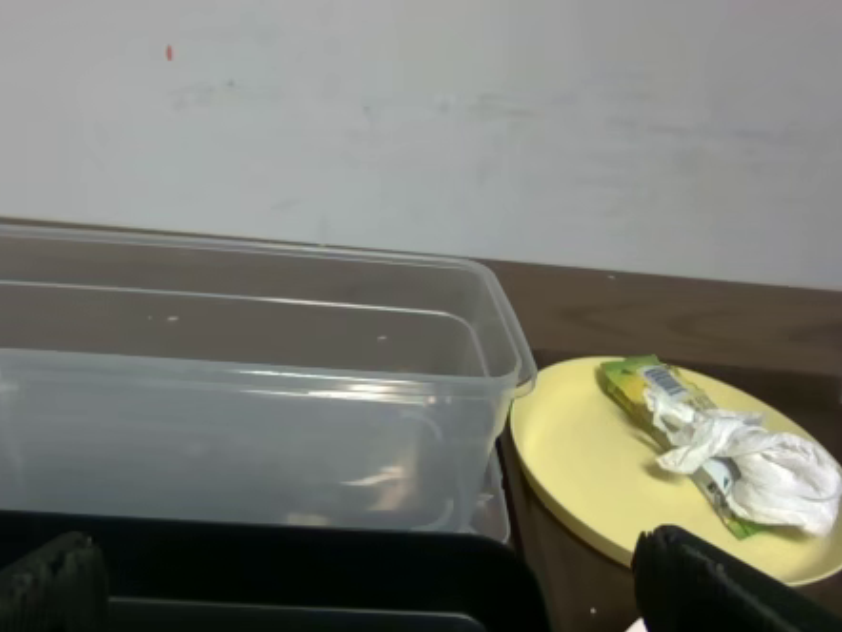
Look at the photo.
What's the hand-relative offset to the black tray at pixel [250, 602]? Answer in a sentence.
To land the fingertips on the black tray, translate the gripper 50 millimeters to the left, 145 millimeters down and 119 millimeters forward.
